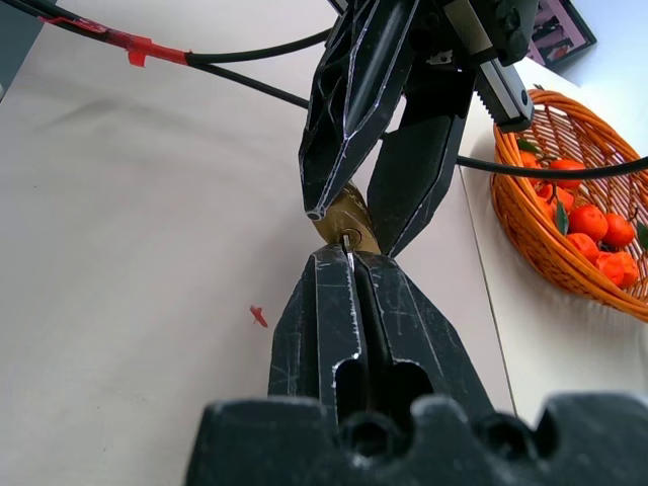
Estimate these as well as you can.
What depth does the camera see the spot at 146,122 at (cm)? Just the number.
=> 27.3
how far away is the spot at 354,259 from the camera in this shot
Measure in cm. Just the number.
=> 9.0
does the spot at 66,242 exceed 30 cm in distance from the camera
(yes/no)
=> no
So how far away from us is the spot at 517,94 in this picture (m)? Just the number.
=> 0.141
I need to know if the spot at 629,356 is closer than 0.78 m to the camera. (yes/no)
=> yes
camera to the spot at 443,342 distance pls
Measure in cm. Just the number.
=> 6.6
